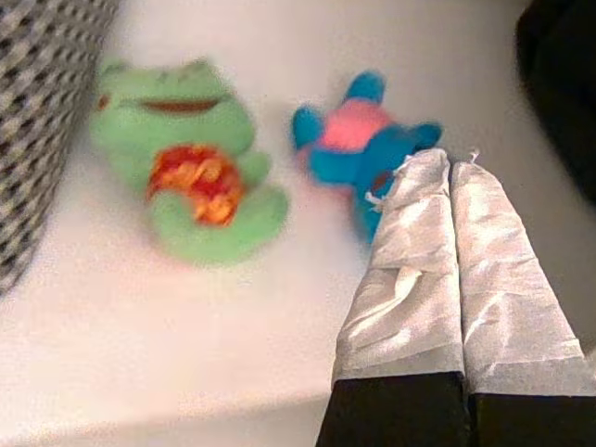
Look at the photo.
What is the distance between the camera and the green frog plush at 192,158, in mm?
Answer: 486 millimetres
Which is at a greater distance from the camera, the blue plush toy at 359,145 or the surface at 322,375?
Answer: the blue plush toy at 359,145
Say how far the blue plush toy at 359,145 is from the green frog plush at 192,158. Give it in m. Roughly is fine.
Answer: 0.14 metres
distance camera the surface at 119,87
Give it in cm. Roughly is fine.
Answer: 51 centimetres
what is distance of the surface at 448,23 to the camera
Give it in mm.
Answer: 779 millimetres
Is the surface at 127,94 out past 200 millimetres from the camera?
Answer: yep
